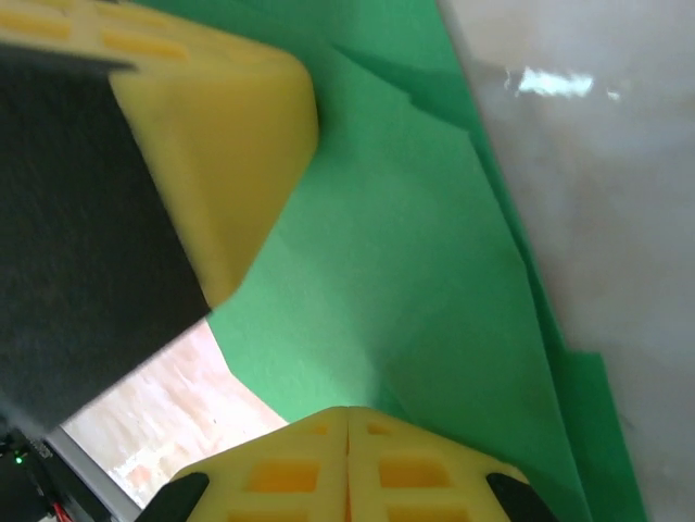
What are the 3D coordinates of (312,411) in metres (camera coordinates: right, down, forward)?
(-0.009, 0.039, 0.113)

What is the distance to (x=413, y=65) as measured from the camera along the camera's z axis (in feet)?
0.215

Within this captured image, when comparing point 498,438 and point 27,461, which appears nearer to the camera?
point 498,438

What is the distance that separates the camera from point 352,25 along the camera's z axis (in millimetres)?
69

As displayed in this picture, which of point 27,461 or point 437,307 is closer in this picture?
point 437,307

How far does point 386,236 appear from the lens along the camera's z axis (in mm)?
79

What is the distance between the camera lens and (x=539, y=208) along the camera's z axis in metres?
0.062

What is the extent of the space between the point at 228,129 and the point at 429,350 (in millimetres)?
54

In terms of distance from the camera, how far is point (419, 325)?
0.082 meters

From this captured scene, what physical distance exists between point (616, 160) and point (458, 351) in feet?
0.134

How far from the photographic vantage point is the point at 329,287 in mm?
93

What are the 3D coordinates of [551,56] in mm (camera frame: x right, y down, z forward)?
(26, -27, 55)

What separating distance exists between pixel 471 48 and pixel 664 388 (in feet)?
0.183

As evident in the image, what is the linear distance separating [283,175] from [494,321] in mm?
43

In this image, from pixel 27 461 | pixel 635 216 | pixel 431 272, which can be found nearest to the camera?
pixel 635 216

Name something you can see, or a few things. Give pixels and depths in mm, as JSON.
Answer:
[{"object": "green paper", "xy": [434, 273], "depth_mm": 76}]

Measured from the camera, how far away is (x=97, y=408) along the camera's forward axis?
22.9cm

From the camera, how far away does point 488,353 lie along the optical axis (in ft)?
0.248
